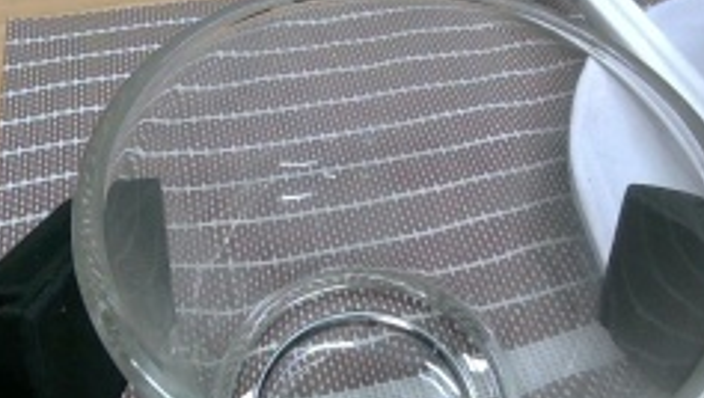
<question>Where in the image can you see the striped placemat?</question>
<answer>(43, 123)</answer>
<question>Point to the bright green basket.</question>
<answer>I can't see the bright green basket here.</answer>
